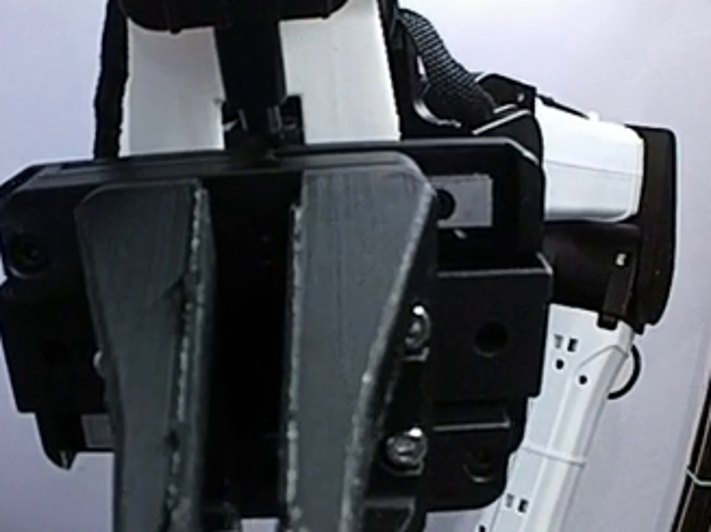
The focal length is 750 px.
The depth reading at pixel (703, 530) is 0.664 meters.
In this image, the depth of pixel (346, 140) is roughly 0.136 meters.
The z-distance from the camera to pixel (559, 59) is 0.623 meters.
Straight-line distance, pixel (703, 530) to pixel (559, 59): 0.470 meters.
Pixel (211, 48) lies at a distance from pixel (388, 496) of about 0.081 meters.
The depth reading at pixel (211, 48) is 0.124 meters.
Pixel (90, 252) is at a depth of 0.096 meters.
